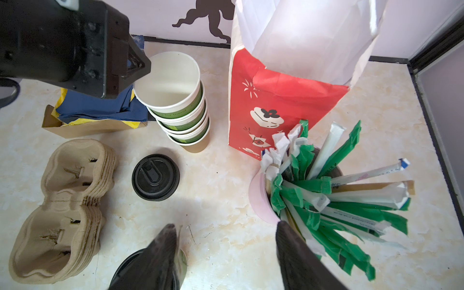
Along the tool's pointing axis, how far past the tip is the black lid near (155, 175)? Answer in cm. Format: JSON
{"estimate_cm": 19.6}
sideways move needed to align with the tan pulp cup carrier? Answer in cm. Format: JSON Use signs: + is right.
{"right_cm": -29.6}
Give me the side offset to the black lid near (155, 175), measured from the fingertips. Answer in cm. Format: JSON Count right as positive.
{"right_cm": -13.5}
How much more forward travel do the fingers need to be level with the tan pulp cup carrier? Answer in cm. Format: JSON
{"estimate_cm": 11.8}
